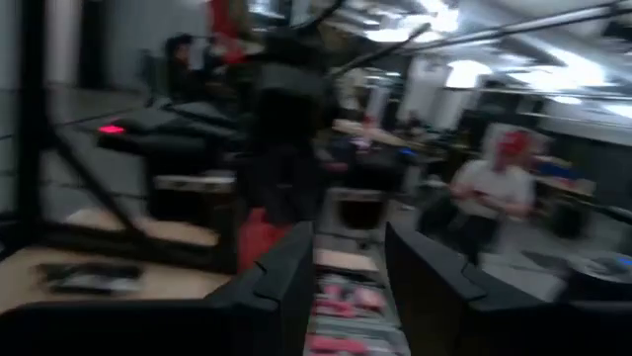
Range to the spot at <555, 256>? Report lengths in cm. Round it.
384
Can you tell how far the spot at <610, 132> is from the camera? Report lengths in cm. Round it.
432
Camera-to-spot at <367, 15> range? Report lengths in cm. Round it.
457
The spot at <424, 149> — depth? Report lengths in cm. Round it.
424
Along the camera's viewing axis, how much farther is the spot at <140, 25> than the spot at <3, 257>? Report lengths in cm. Round it.
392
Work out how far the spot at <408, 195> is from the camera's viewpoint. Report lengths in cm. Round it.
433
how far is the spot at <424, 149> from the spot at <140, 25> in real life
Report lengths in cm. Round it.
428
